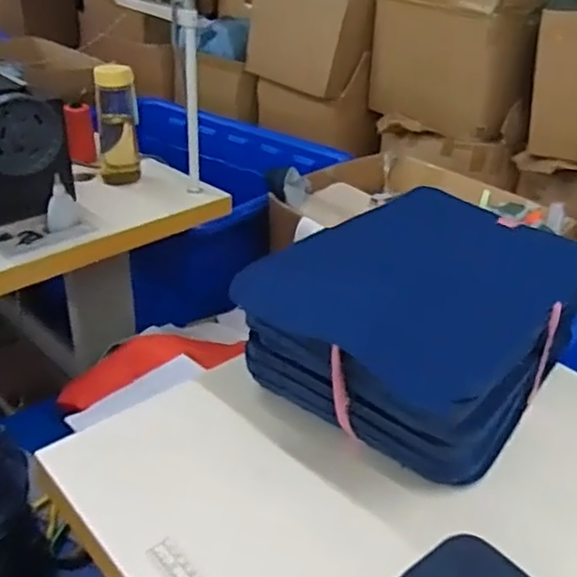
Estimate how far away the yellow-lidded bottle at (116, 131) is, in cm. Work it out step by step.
Edge pixels: (113, 63), (122, 185)
Physical span ≈ 22.2 cm
Span in pixels = √((122 − 113)² + (185 − 63)²) = 122 px
Focal length ≈ 640 px
Distance from the camera = focal length × physical span ÷ span in pixels = 640 × 22.2 ÷ 122 = 116.5 cm
